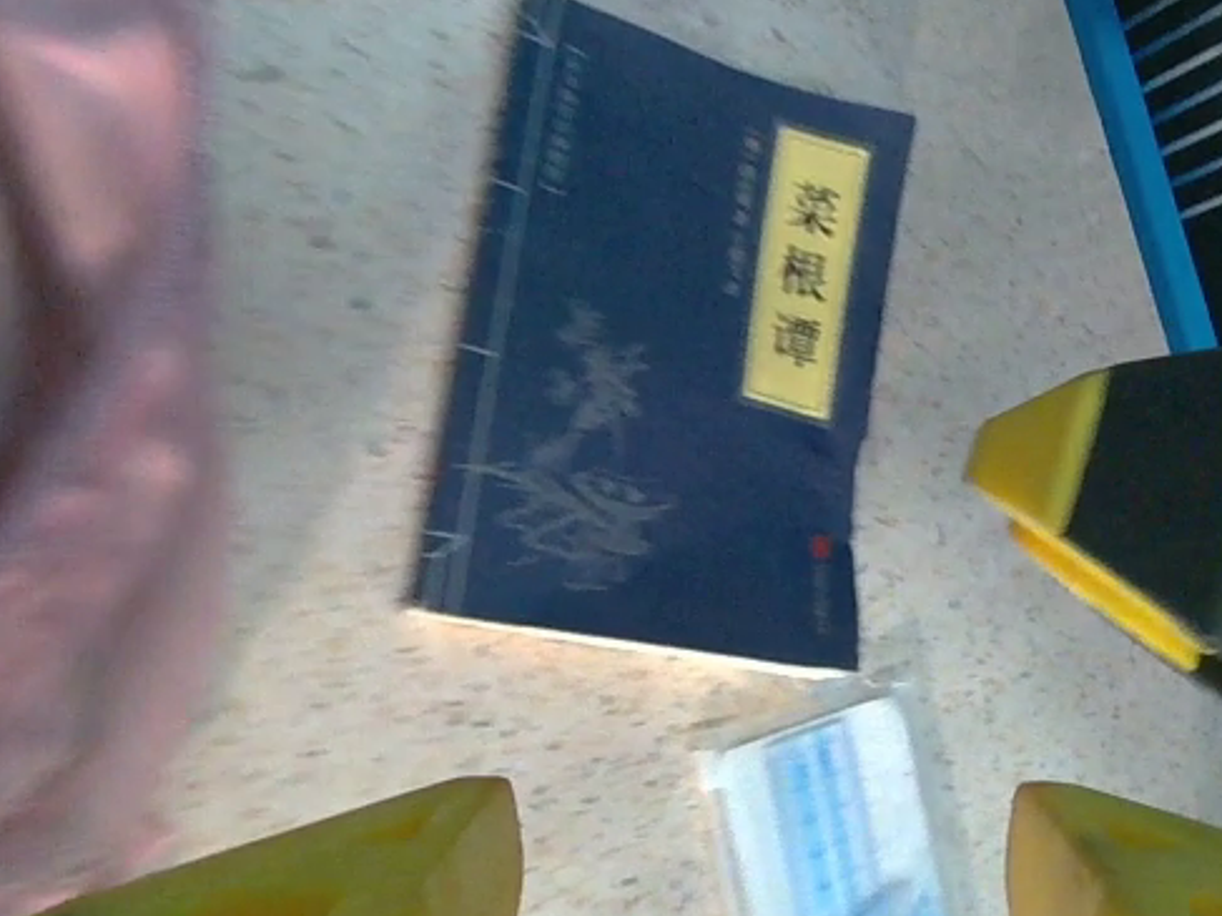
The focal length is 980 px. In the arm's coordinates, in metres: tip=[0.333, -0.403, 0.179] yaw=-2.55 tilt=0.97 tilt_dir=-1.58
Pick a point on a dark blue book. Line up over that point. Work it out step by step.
Dark blue book: pixel (666, 357)
Spot straight below the gripper: (303, 784)
Offset right in the picture ~ 0.082 m
Offset up in the picture ~ 0.117 m
Picture right, in the arm's axes = (cos(yaw), sin(yaw)) = (cos(-2.55), sin(-2.55)) = (-0.830, -0.558)
Picture up, in the arm's axes = (-sin(yaw), cos(yaw)) = (0.558, -0.830)
Move = offset right * picture right + offset up * picture up = 0.082 * (-0.830, -0.558) + 0.117 * (0.558, -0.830) = (-0.003, -0.143) m
Target = tip + move = (0.333, -0.403) + (-0.003, -0.143) = (0.330, -0.546) m
Length of the move = sqrt((-0.003)**2 + (-0.143)**2) = 0.143 m
Lined up to begin with (within 0.02 m)? 0.143 >= 0.02, so no
